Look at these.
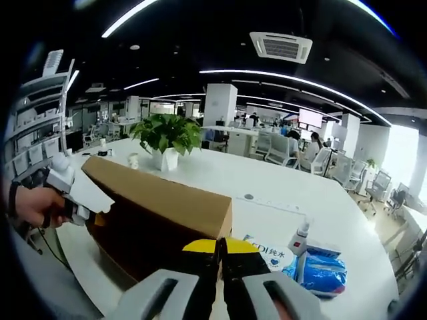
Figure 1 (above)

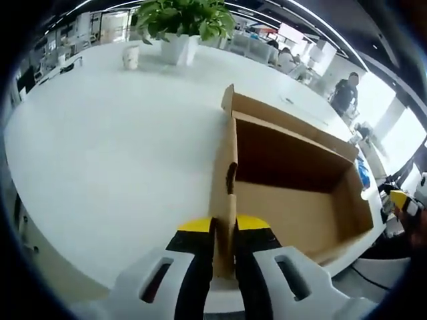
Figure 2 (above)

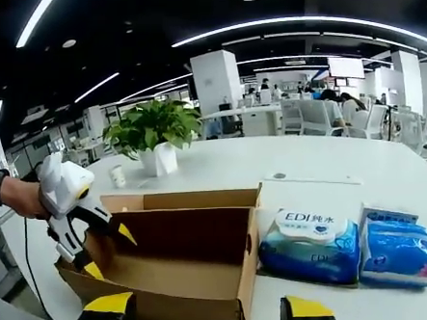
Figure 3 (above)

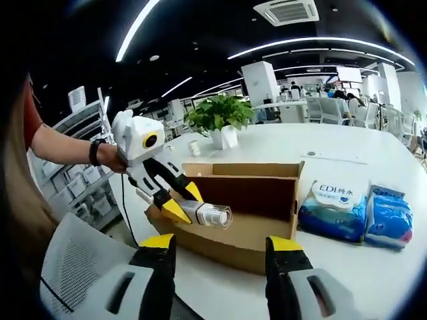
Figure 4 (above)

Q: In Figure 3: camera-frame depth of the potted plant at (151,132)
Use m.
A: 0.66
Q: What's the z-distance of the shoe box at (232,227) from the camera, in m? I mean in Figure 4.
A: 0.29
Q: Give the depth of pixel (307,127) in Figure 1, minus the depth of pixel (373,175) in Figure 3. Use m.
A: 2.50
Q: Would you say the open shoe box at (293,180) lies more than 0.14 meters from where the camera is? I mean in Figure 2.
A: Yes.
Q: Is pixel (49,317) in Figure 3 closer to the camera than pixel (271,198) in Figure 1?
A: Yes.
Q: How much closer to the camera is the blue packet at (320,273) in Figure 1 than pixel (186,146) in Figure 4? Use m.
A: 0.93
